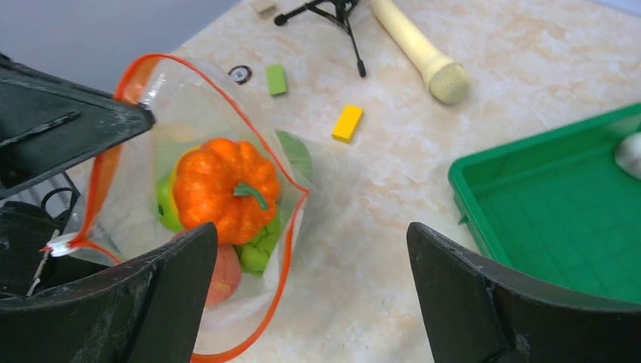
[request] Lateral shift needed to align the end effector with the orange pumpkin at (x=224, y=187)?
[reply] 6.4cm left
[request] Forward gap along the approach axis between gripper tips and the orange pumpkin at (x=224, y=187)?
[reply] 6.8cm
